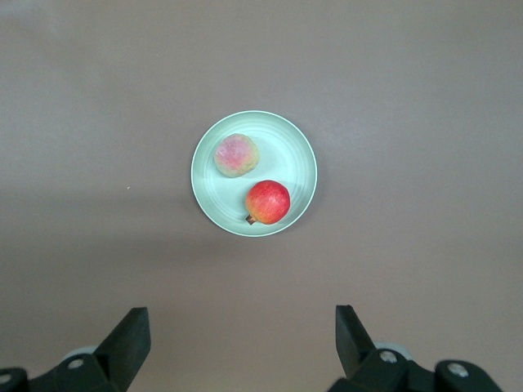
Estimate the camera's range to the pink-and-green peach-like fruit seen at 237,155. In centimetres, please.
52.0 cm
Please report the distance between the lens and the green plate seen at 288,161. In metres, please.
0.583 m
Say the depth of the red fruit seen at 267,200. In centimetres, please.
52.4 cm
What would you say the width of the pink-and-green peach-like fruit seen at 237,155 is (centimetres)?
7.4 cm
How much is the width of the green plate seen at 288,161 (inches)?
8.9 in
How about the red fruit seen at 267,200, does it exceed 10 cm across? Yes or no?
No
